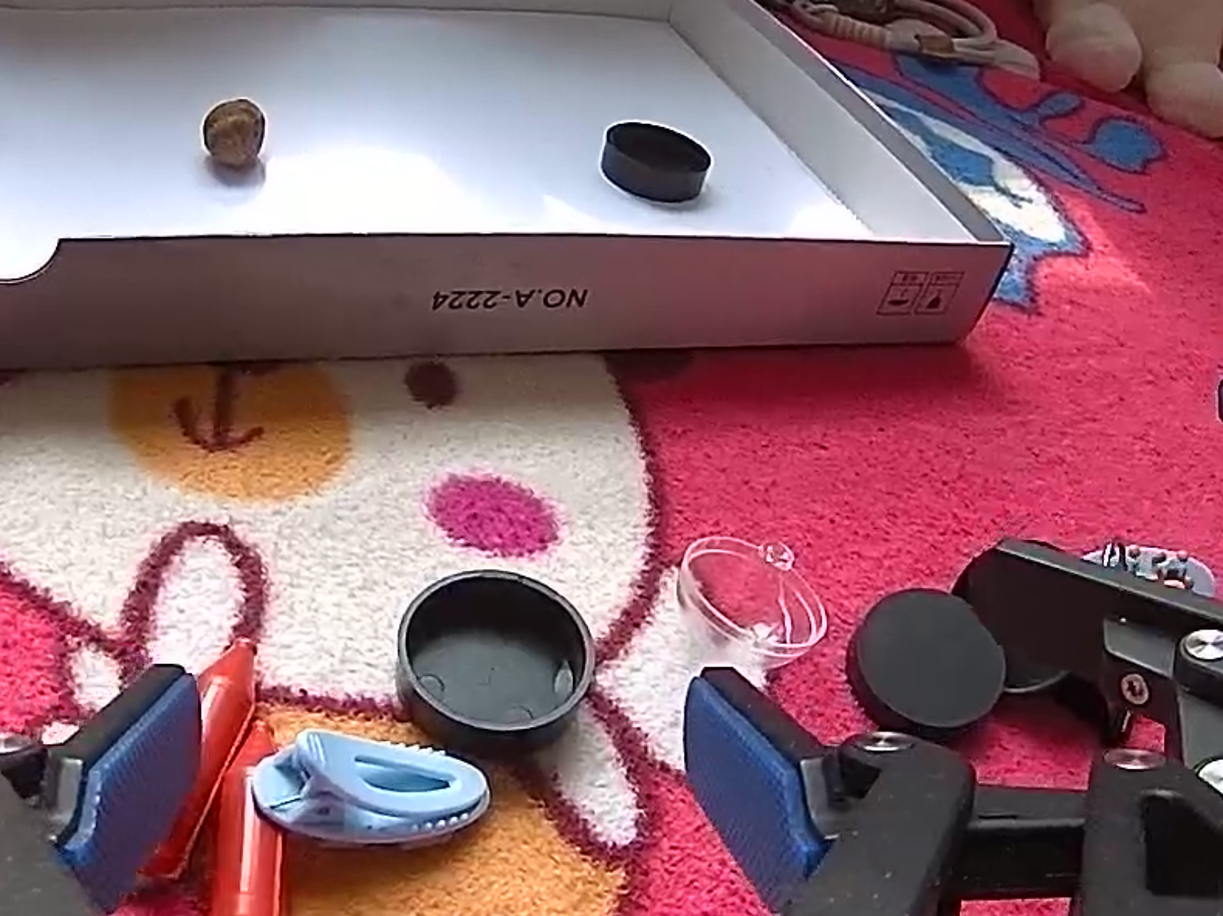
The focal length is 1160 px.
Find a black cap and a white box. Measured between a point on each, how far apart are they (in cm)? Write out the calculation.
Black cap: pixel (491, 661), depth ≈ 19.9 cm
White box: pixel (429, 322), depth ≈ 25.9 cm
Offset in the image plane ≈ 6.5 cm
Depth offset = 25.9 - 19.9 = 6.0 cm
Total distance = √(offset in the image plane² + depth offset²) = √(6.5² + 6.0²) = 8.8 cm
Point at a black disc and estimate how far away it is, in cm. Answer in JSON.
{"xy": [931, 661], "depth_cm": 21.1}
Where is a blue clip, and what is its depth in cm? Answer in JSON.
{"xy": [373, 796], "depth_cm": 16.3}
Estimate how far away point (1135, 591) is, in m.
0.148
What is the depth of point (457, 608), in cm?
20.4
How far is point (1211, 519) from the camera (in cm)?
27.3
